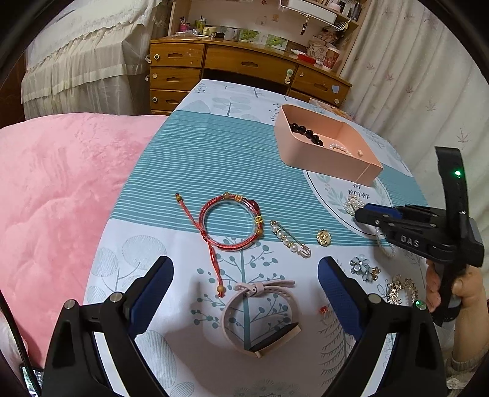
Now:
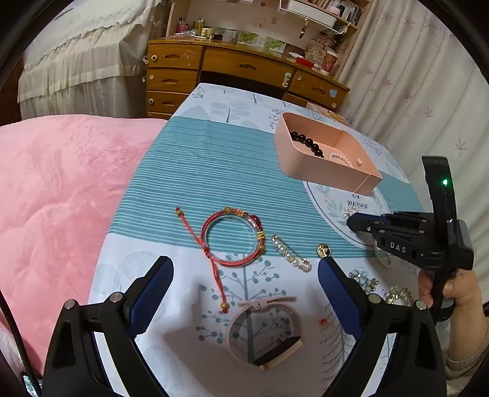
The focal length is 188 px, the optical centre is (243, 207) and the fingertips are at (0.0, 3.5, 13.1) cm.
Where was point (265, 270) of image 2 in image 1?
[263, 254]
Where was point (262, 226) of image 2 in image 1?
[260, 212]
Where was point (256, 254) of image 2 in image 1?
[253, 238]
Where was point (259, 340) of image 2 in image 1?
[256, 326]
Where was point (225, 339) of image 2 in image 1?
[220, 324]
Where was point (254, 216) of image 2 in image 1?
[252, 201]
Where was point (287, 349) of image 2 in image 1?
[284, 335]
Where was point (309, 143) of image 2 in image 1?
[310, 134]
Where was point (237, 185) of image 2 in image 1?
[236, 173]
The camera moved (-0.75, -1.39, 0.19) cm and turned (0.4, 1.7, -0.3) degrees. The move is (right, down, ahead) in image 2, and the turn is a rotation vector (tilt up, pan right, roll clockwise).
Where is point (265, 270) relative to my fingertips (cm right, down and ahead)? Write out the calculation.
Match in image 1: (263, 254)
Lens distortion: small
Corrected for the turn = (263, 254) rotated by (-0.4, -1.7, 0.3) degrees = (257, 255)
Parallax in y = 255 - 270 = -15 px
Pixels from centre = 255 - 207 = 48 px
Depth = (focal length * move down - pixels from centre * move ahead) / parallax = (188 * (-1.39) - 48 * 0.19) / (-15) = (-261.32 - 9.12) / (-15) = -270.44 / (-15) = 18.0 cm
Right of the camera ~ 2.2 cm
Down from the camera ~ 6.3 cm
From the fingertips = (right, down, depth) - fingertips = (2.2, 6.3, 18.0) - (0.0, 3.5, 13.1) = (2.2, 2.8, 4.9) cm
Is that point where the fingertips would close? no
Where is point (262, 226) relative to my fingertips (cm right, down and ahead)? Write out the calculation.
Match in image 1: (260, 212)
Lens distortion: small
Corrected for the turn = (260, 212) rotated by (-0.4, -1.7, 0.3) degrees = (254, 213)
Parallax in y = 213 - 226 = -13 px
Pixels from centre = 213 - 207 = 6 px
Depth = (focal length * move down - pixels from centre * move ahead) / parallax = (188 * (-1.39) - 6 * 0.19) / (-13) = (-261.32 - 1.14) / (-13) = -262.46 / (-13) = 20.2 cm
Right of the camera = (x - centre x) * depth / focal length = (262 - 243) * 20.2 / 188 = 2.0 cm
Down from the camera = (y - centre y) * depth / focal length = (226 - 207) * 20.2 / 188 = 2.0 cm
From the fingertips = (right, down, depth) - fingertips = (2.0, 2.0, 20.2) - (0.0, 3.5, 13.1) = (2.0, -1.5, 7.1) cm
Is that point where the fingertips would close? no
